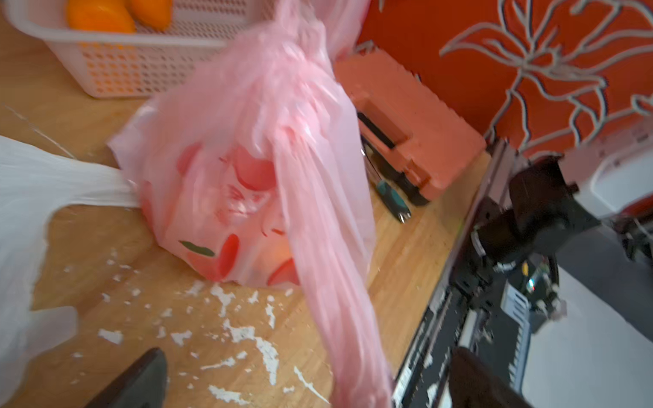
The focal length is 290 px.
> Depth to the spot at pixel (604, 76), please. Round it.
Approx. 53cm
> Give me the depth of the spot at pixel (413, 289). Round it.
Approx. 37cm
> Work out how far the spot at pixel (101, 181) is from the camera's viewpoint. Round it.
Approx. 27cm
